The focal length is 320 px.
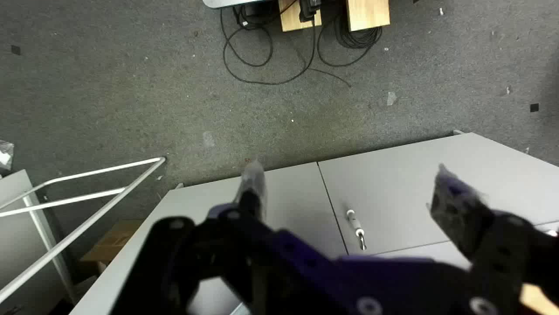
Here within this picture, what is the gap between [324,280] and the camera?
7.8 cm

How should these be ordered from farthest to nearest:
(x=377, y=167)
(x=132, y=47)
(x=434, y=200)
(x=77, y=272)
(x=77, y=272)
(x=132, y=47)
(x=377, y=167)
(x=434, y=200)

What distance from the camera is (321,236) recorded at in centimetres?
76.1

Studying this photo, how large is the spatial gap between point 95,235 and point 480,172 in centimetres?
155.6

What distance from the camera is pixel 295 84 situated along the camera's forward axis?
1.295 m

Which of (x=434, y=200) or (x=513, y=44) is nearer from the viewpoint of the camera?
(x=434, y=200)

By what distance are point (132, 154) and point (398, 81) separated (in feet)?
3.767

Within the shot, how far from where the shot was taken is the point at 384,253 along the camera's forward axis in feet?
2.133

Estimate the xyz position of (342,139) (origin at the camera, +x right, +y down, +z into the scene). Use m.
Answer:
(0.258, -0.081, 1.358)

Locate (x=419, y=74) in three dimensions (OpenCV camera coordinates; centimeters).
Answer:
(55.2, -33.8, 128.7)

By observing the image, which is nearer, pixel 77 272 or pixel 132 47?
pixel 132 47

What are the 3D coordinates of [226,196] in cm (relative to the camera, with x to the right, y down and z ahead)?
(-19.0, 13.0, 111.9)

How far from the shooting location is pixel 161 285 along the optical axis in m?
0.084

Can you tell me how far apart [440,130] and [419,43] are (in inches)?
14.53

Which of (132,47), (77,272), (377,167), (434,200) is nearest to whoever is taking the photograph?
(434,200)

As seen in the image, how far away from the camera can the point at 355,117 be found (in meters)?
1.333

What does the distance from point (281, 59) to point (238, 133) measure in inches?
13.76

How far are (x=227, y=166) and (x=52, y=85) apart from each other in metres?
0.768

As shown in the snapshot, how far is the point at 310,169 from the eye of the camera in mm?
1212

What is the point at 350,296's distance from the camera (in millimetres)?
73

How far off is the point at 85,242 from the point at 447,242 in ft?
4.960

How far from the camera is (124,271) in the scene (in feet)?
2.558
